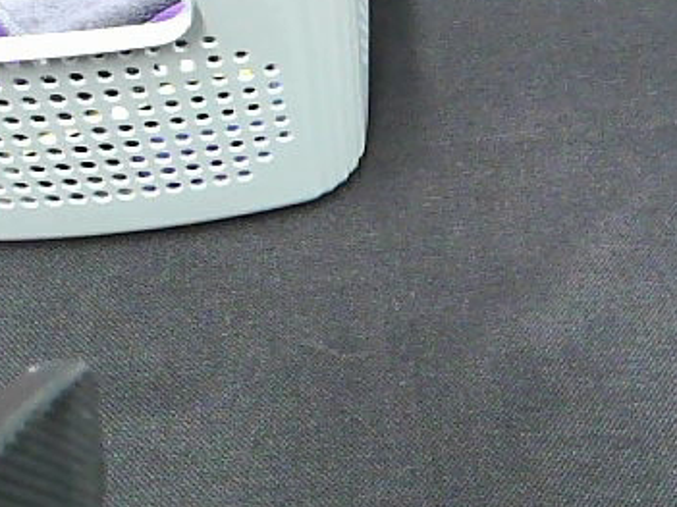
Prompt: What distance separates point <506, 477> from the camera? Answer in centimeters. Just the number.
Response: 35.9

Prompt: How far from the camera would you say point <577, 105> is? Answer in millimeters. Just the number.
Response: 462

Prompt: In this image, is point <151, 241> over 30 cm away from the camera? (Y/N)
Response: Y.

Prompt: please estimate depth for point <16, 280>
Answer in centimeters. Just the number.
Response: 43.5

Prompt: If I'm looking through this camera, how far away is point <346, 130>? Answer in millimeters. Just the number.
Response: 412

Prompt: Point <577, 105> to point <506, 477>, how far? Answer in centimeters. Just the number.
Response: 19.6

